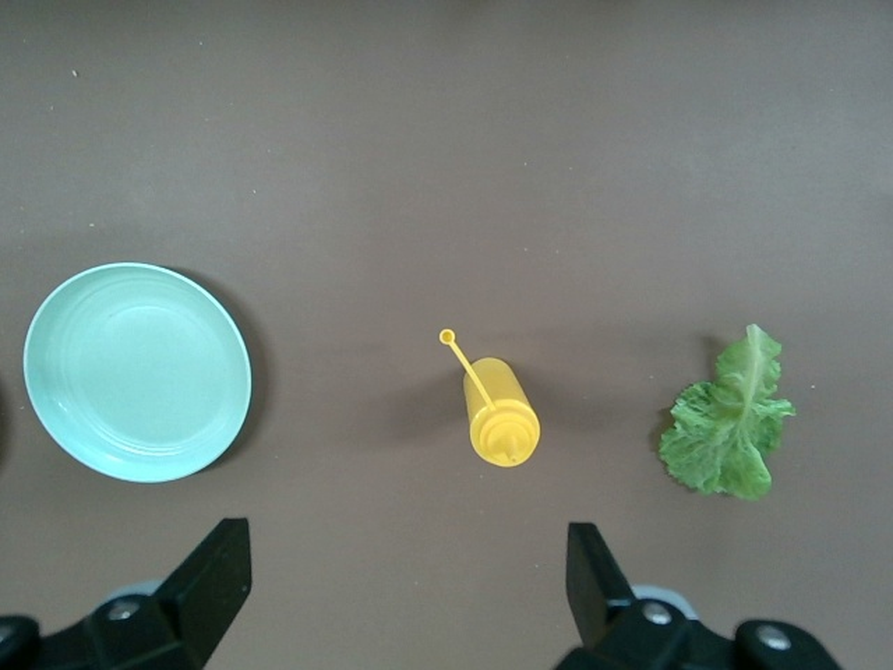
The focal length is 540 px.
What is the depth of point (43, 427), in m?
0.505
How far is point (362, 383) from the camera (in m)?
0.502
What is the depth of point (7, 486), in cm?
51.5
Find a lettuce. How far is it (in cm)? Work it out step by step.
Position in the image: (727, 418)
Opposite edges: (681, 393), (782, 426)
Size in the image = √((782 − 681)² + (426 − 393)²) = 106 px
Physical size ≈ 10.2 cm
Depth = focal length × physical size / size in the image = 540 × 10.2 / 106 = 52.0 cm
